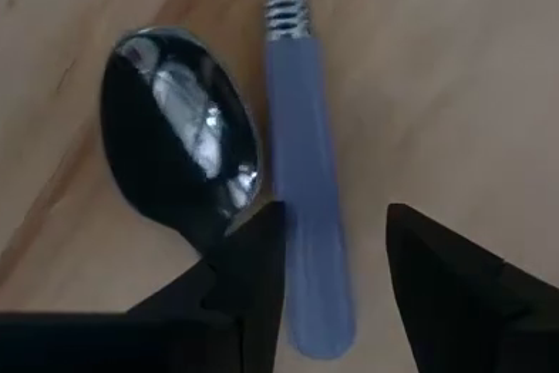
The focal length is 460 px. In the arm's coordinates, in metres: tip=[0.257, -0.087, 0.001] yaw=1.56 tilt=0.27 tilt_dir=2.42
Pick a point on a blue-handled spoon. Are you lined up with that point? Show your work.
Blue-handled spoon: pixel (300, 214)
Spot straight below the gripper: (340, 224)
Offset right in the picture ~ -0.010 m
Offset up in the picture ~ 0.003 m
Picture right, in the arm's axes = (cos(yaw), sin(yaw)) = (cos(1.56), sin(1.56)) = (0.011, 1.000)
Picture up, in the arm's axes = (-sin(yaw), cos(yaw)) = (-1.000, 0.011)
Move = offset right * picture right + offset up * picture up = -0.010 * (0.011, 1.000) + 0.003 * (-1.000, 0.011) = (-0.003, -0.010) m
Target = tip + move = (0.257, -0.087) + (-0.003, -0.010) = (0.254, -0.097) m
Length of the move = sqrt((-0.003)**2 + (-0.010)**2) = 0.010 m
Lined up (within 0.02 m)? 0.010 < 0.02, so yes
